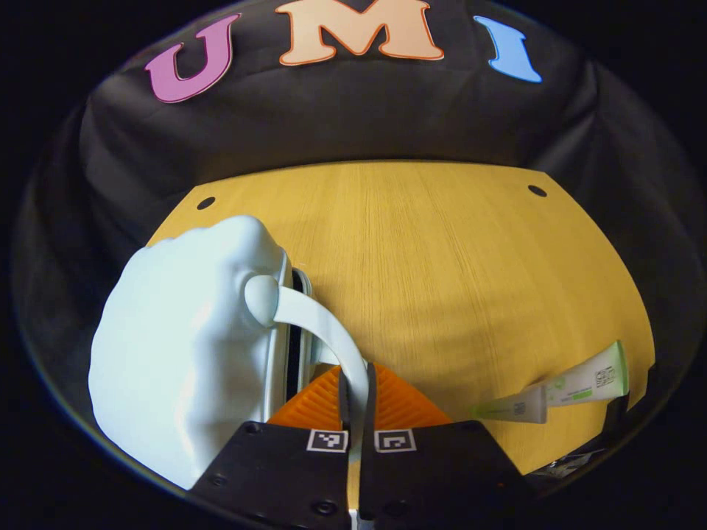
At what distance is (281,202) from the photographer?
45.4 centimetres

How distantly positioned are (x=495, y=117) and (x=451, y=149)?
0.170 meters

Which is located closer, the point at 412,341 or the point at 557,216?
the point at 412,341

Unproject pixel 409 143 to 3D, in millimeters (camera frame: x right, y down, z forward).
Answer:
(137, -350, 510)

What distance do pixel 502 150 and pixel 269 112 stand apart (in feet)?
1.996

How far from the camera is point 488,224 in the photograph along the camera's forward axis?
1.249ft

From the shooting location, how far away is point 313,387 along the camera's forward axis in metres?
0.106

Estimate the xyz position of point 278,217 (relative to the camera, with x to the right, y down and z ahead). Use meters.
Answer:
(-0.141, -0.102, 0.421)

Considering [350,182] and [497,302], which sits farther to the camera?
[350,182]

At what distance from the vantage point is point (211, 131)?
0.423 metres

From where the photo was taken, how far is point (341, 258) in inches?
13.48

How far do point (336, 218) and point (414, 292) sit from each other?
0.204 metres

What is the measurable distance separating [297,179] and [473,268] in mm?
440

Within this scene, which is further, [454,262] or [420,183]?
[420,183]

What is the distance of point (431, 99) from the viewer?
0.390m

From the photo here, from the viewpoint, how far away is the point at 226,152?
1.611ft

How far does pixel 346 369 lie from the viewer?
122 millimetres
